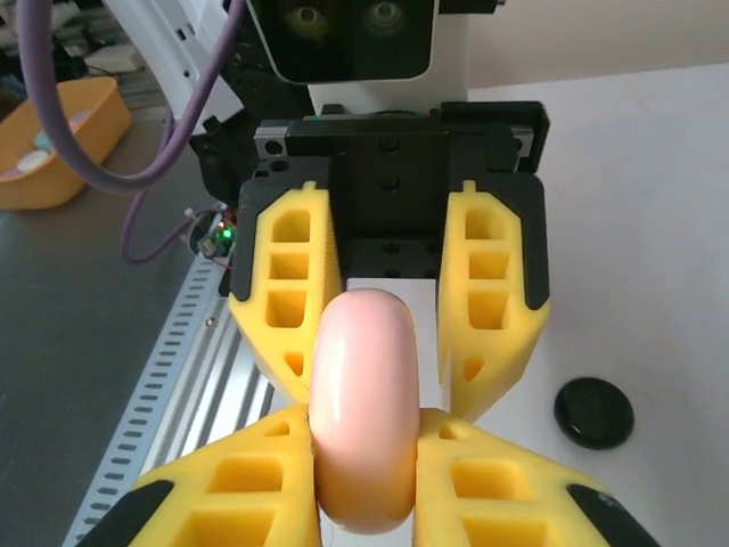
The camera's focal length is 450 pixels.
(1) From the camera's point of view, is the black round case seen at (594, 411) or the orange bin seen at (96, 128) farther away?
Solution: The orange bin
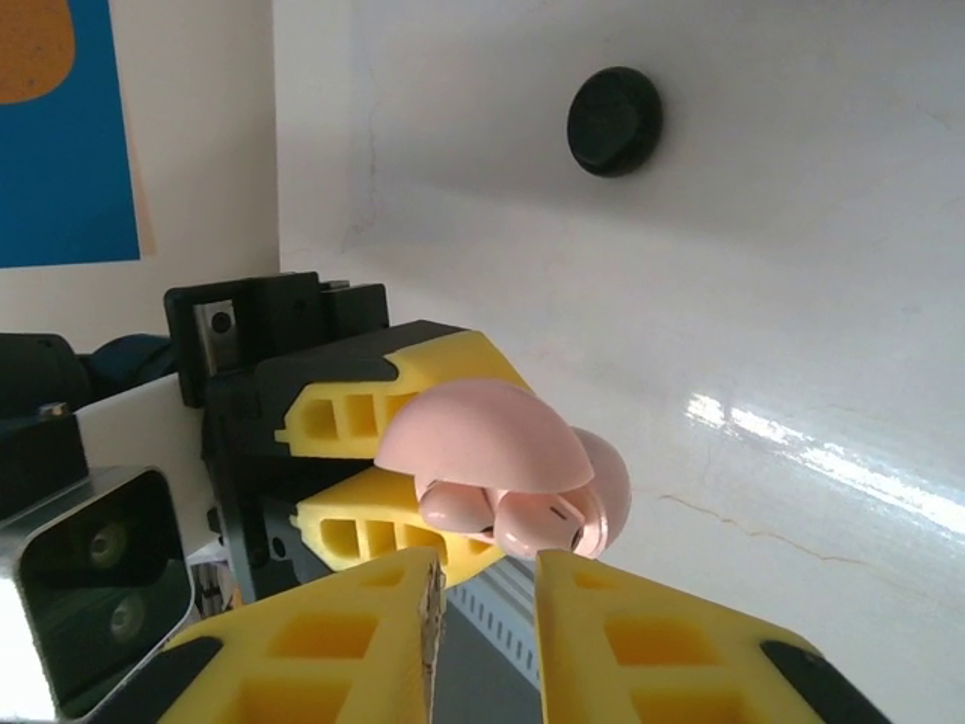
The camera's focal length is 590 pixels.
(2) From the camera's point of view, is the lid seen at (475, 430) or the black round case seen at (614, 121) farther away?
Solution: The black round case
